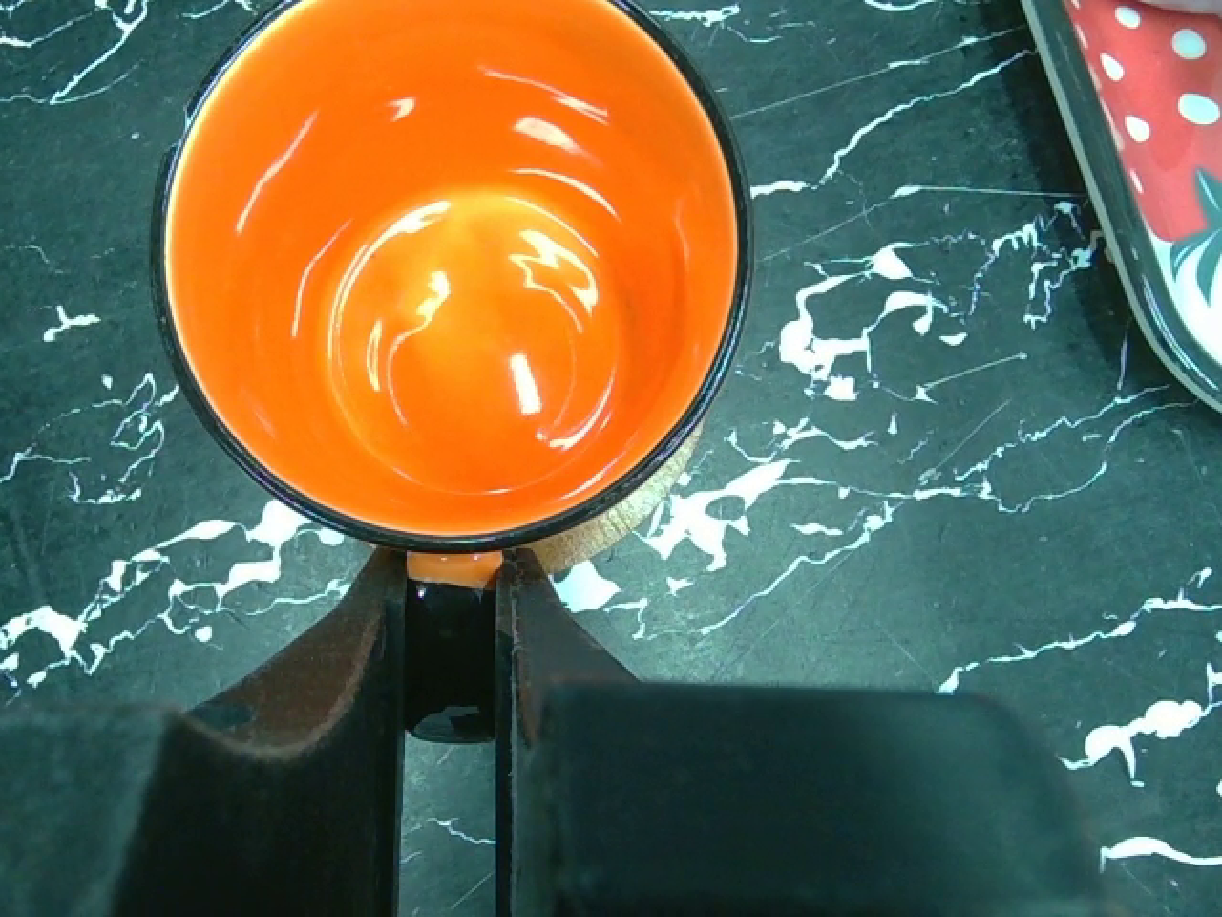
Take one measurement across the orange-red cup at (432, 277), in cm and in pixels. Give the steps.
Actual size ≈ 8.5 cm
Edge pixels: (157, 277), (747, 277)
Size in the image = 747 − 157 = 590 px
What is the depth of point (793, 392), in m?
0.21
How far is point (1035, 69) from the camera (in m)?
0.21
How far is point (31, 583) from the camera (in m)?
0.22
